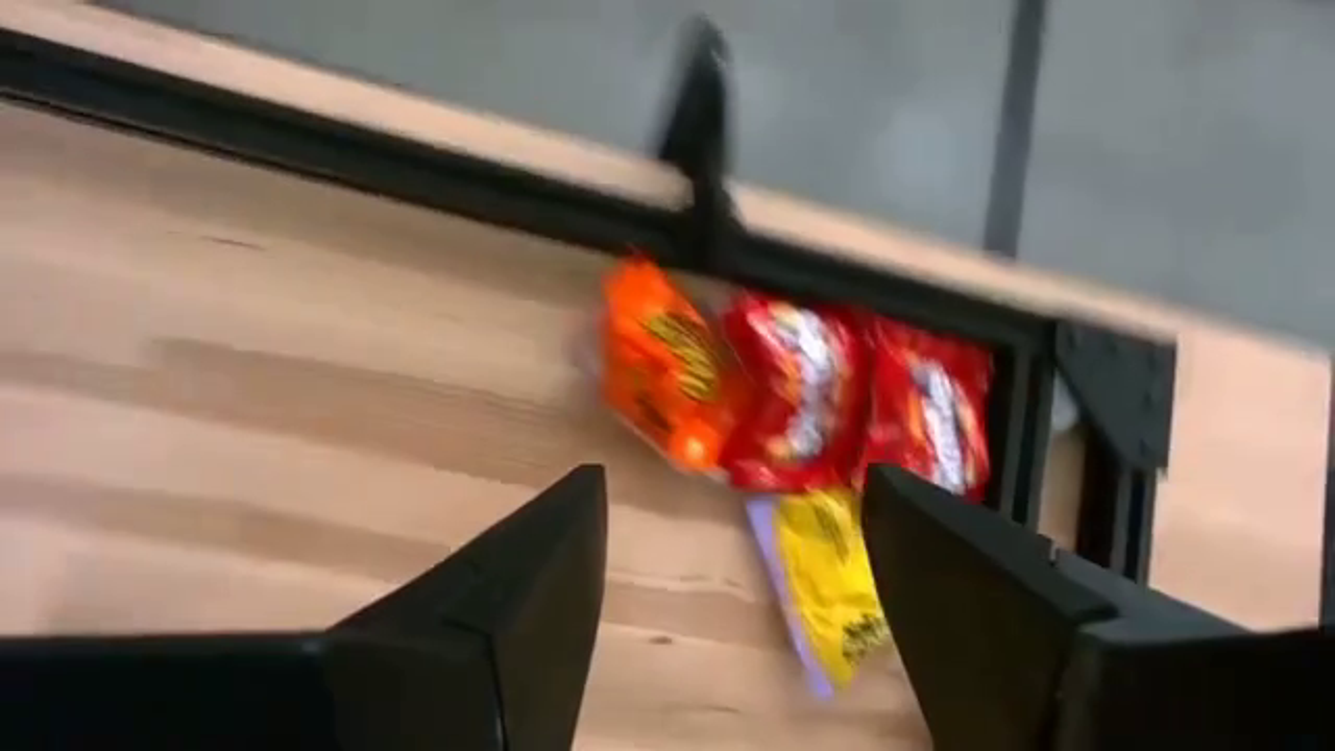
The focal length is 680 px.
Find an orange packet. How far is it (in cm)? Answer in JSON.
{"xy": [670, 386], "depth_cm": 25.0}
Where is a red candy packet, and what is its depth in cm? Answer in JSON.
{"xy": [933, 368], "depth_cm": 27.6}
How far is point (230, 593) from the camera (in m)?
0.234
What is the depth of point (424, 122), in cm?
25.6
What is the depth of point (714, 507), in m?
0.270
